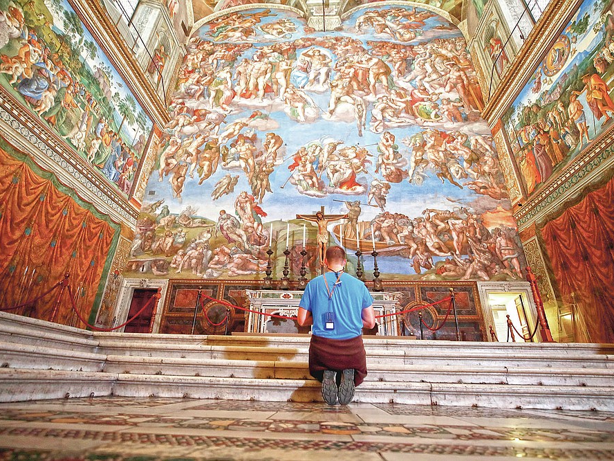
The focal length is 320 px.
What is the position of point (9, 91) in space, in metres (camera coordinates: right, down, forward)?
(-5.77, -2.71, 6.20)

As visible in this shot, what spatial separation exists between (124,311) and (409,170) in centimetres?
955

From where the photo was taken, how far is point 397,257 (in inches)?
360

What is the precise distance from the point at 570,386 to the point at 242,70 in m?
13.7

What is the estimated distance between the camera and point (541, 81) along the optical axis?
9014 millimetres

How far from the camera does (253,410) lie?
2149 mm

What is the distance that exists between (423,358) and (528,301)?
6288mm

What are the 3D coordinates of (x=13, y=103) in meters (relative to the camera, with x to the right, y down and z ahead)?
(-5.76, -2.49, 6.27)

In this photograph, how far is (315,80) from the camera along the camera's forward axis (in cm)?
1266

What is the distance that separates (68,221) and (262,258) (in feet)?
15.7

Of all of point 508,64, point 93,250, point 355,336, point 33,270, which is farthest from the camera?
point 508,64

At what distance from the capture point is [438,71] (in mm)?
12466

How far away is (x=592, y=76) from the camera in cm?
735

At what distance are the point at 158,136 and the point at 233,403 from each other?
11114mm

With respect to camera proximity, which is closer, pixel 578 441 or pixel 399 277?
pixel 578 441

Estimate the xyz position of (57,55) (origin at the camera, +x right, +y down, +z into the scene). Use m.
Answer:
(-5.74, -4.03, 7.34)

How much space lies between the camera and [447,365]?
3.70m

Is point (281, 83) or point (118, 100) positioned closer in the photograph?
point (118, 100)

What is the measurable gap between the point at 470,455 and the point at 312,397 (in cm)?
213

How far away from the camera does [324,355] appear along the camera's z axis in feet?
8.85

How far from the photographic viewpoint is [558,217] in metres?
7.85

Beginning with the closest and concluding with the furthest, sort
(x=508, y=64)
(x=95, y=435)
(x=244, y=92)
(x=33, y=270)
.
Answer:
(x=95, y=435) → (x=33, y=270) → (x=508, y=64) → (x=244, y=92)

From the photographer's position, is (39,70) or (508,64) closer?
(39,70)
